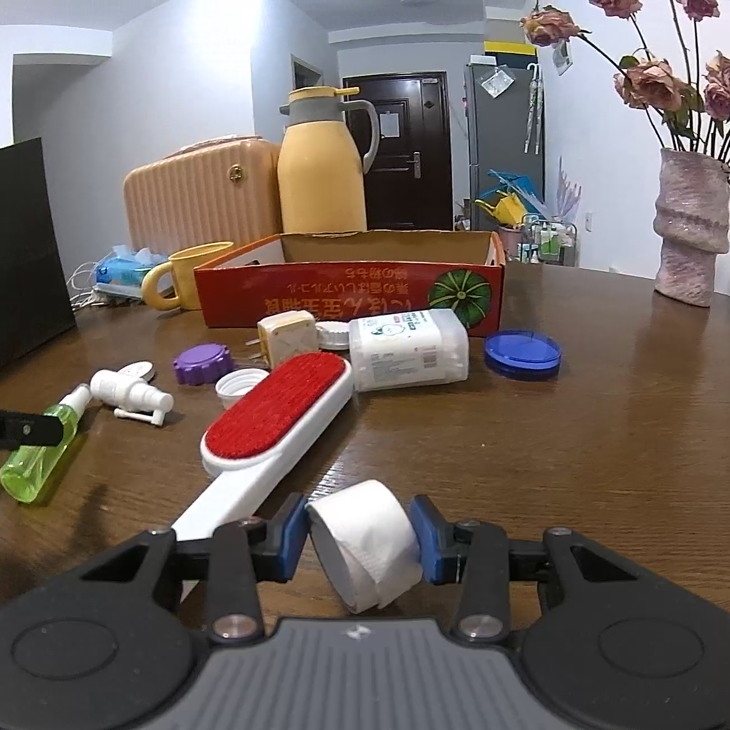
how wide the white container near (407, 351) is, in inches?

The white container near (407, 351): about 3.3 inches.

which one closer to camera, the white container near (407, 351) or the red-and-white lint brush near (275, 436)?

The red-and-white lint brush is in front.

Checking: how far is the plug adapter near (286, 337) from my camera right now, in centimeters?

About 33.3 centimeters from the camera.

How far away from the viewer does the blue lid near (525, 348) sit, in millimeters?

The blue lid near (525, 348) sits about 320 millimeters away.

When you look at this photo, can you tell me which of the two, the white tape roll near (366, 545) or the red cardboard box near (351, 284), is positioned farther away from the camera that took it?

I think the red cardboard box.

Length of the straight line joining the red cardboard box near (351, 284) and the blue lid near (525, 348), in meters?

roughly 0.170 meters

